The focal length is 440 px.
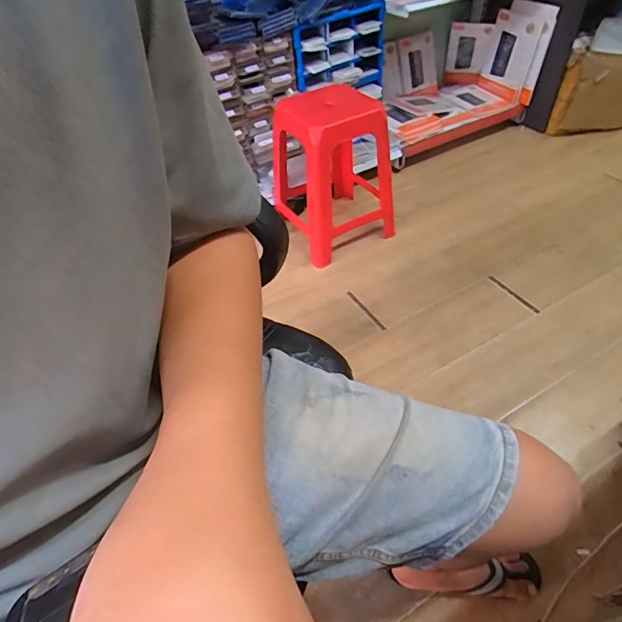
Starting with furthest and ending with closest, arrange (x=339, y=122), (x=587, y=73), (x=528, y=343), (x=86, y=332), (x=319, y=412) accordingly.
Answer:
(x=587, y=73)
(x=339, y=122)
(x=528, y=343)
(x=319, y=412)
(x=86, y=332)

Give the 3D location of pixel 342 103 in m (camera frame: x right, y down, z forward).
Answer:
(0.092, -0.612, 1.292)

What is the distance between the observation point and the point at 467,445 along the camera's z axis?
400 millimetres

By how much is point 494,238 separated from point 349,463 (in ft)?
4.144

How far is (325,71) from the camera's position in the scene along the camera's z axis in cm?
152.4

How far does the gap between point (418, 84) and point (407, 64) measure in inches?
3.73

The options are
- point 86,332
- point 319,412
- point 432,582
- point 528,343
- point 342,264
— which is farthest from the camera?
point 342,264

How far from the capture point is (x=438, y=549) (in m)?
0.399

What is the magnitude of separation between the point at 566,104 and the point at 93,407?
82.61 inches

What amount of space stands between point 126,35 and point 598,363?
1.232m

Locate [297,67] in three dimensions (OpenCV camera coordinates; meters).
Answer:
(-0.046, -0.804, 1.446)

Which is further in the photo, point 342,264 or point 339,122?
point 342,264

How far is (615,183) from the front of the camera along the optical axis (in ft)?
5.240

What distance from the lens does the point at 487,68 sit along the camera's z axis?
2103 mm

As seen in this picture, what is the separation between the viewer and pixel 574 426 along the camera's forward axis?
3.249 ft

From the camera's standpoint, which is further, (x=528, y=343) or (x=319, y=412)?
(x=528, y=343)

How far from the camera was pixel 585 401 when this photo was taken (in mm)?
999

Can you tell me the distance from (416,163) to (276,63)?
2.326 ft

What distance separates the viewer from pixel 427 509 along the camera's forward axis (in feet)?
1.264

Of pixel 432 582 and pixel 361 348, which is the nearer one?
pixel 432 582

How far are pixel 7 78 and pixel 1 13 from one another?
2.2cm

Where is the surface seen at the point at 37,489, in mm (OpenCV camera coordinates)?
(-150, 98, 241)

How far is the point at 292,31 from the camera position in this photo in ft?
4.484
